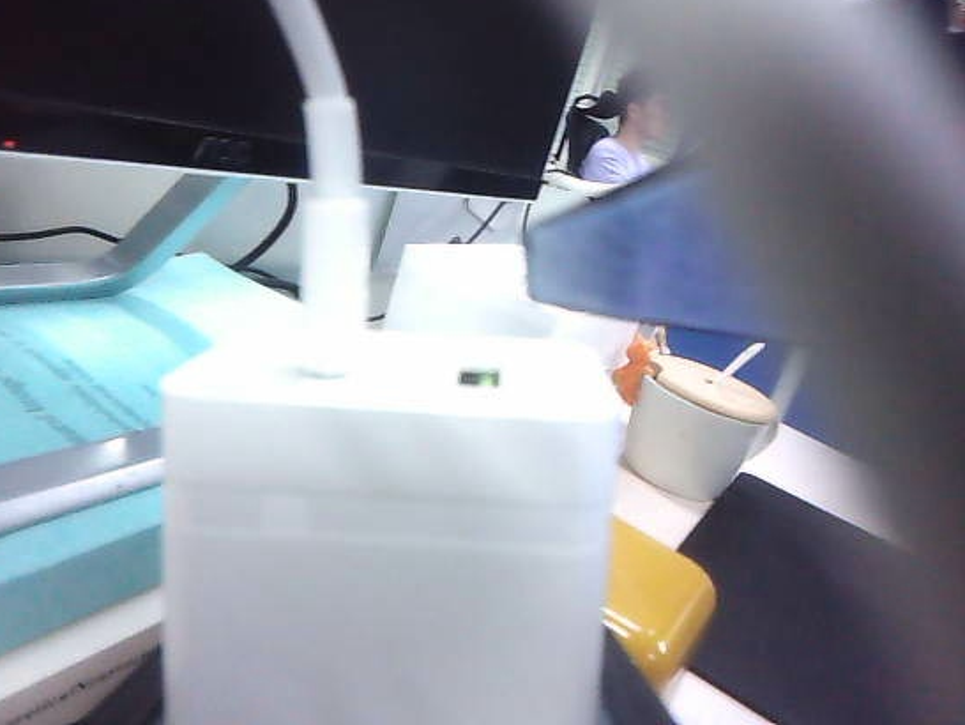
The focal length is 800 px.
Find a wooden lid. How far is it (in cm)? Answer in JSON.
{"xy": [688, 379], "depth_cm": 59.9}
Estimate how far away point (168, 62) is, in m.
0.24
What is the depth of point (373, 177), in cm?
34.8
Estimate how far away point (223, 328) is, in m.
0.35
